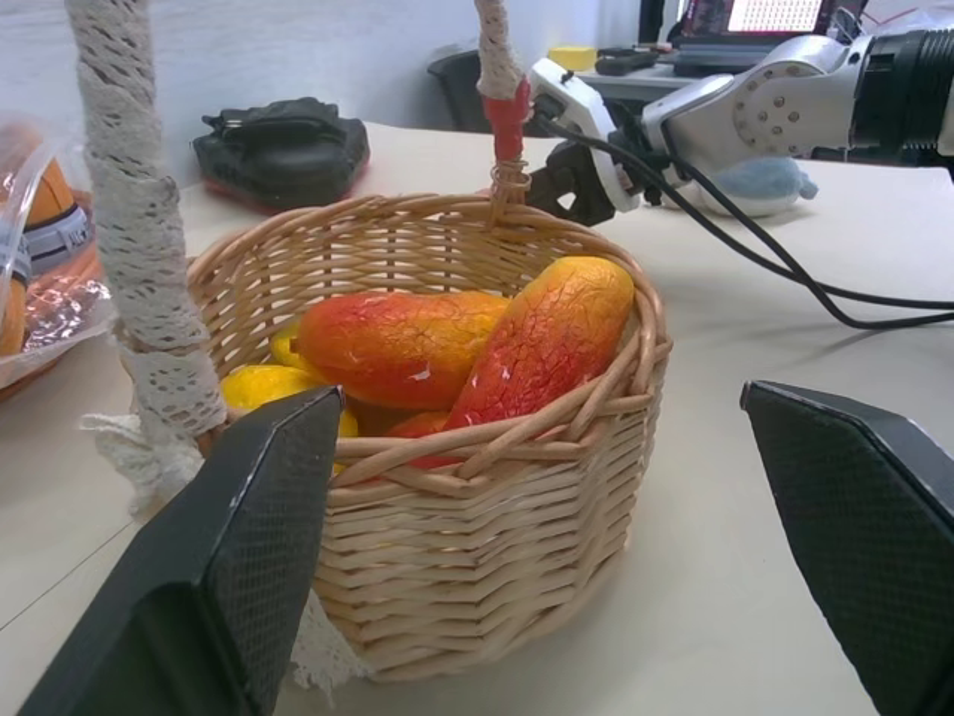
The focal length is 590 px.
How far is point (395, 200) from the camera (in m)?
0.29
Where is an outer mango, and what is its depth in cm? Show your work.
Location: (398, 349)
Opposite edges: (403, 294), (403, 407)
Size in the image = 407 - 294 = 113 px
True size ≈ 4.5 cm
Depth = focal length * true size / size in the image = 590 * 4.5 / 113 = 23.5 cm
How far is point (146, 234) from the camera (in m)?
0.12
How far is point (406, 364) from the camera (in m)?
0.22
